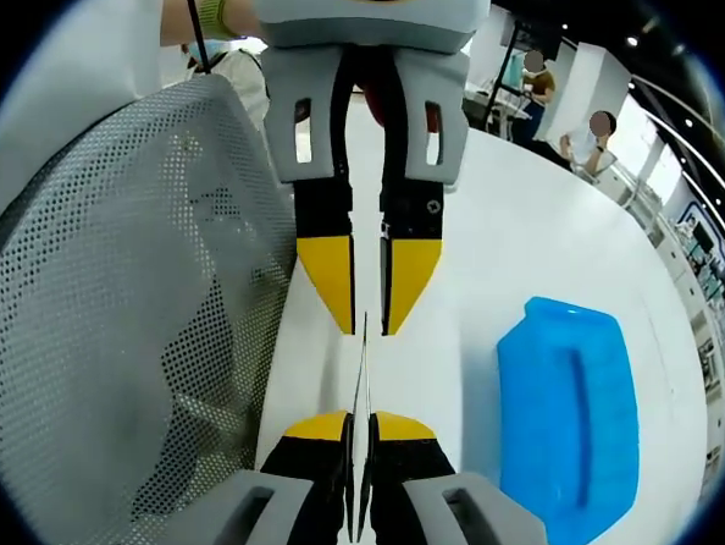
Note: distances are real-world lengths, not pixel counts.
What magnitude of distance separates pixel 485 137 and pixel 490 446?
63.8cm

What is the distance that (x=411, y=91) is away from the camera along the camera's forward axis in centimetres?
7.8

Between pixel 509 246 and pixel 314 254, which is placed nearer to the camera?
pixel 314 254

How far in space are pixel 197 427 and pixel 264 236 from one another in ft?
0.465

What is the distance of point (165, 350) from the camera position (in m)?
0.106

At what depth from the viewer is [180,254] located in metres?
0.123

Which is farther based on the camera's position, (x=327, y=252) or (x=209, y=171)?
(x=209, y=171)

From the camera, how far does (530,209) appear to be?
1.045 feet

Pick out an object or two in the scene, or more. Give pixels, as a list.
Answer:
- tweezers (364,342)
- mesh chair (125,281)

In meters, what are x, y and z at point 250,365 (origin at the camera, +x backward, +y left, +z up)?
(-0.156, 0.076, -0.063)

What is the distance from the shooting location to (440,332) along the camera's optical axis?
17.3 cm

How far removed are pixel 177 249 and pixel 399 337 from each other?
151mm

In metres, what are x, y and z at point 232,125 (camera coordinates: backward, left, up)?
(-0.147, 0.092, 0.108)

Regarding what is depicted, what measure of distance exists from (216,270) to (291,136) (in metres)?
0.103

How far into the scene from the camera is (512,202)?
318 millimetres

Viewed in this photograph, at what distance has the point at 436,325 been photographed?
17.7cm

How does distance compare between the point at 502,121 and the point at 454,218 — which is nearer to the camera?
the point at 454,218

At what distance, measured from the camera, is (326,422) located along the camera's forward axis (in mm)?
86
